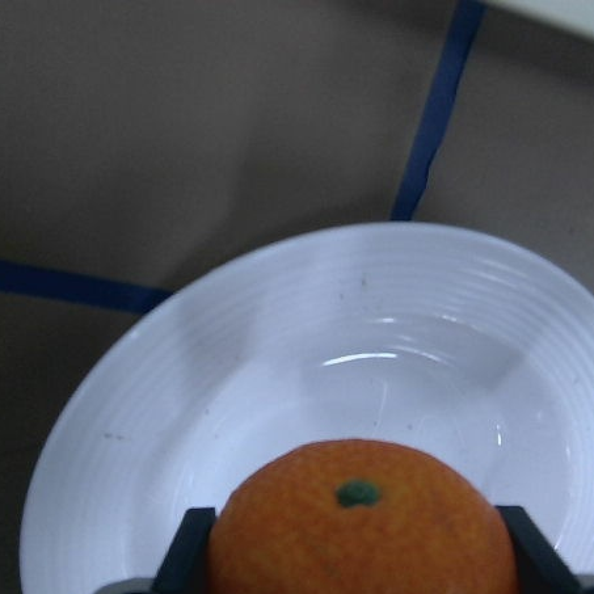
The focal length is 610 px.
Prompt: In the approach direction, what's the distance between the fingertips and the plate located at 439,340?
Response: 5.0 cm.

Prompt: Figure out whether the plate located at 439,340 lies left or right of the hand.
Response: Right.

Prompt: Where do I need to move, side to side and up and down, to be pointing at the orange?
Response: 0.3 cm to the left, 1.8 cm up.

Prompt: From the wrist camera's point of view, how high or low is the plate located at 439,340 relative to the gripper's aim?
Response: 4.4 cm up.

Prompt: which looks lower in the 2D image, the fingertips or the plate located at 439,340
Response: The fingertips.

